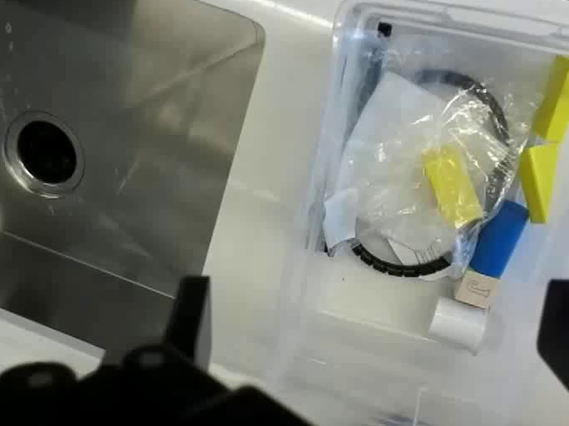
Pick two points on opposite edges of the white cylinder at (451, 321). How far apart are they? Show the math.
Physical size ≈ 4.6 cm
Edges: (433, 315), (485, 333)
Size in the image = √((485 - 433)² + (333 - 315)²) = 55 px
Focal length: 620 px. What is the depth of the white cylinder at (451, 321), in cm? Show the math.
Depth = focal length · physical size / size in the image = 620 · 4.6 / 55 = 51.9 cm
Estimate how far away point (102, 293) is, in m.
0.844
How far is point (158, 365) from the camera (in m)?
0.113
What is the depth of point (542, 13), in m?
0.458
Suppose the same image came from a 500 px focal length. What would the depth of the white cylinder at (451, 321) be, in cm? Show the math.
Depth = focal length · physical size / size in the image = 500 · 4.6 / 55 = 41.8 cm
